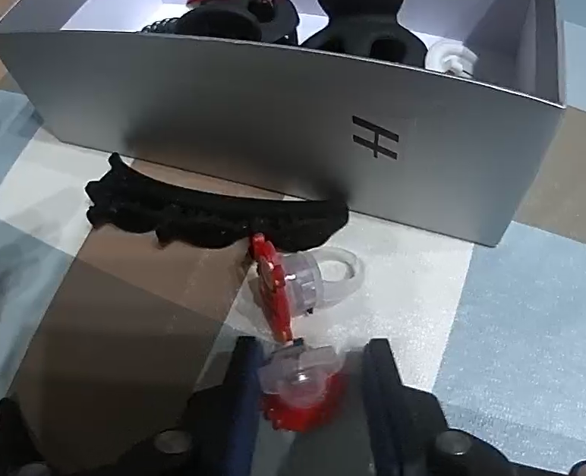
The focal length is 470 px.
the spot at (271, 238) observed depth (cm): 14
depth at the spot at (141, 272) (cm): 15
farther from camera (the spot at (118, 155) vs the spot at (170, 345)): spot at (118, 155)
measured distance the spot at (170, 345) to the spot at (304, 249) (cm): 5
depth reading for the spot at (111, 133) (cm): 16
